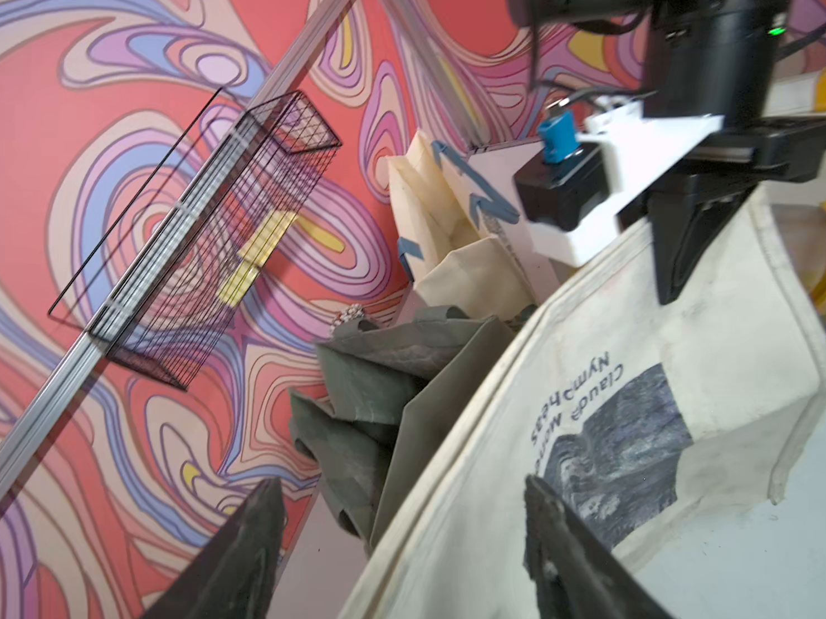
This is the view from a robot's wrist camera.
Q: how far to the canvas bag near [659, 408] from the fingertips
I need it in centimetres.
A: roughly 23.8 cm
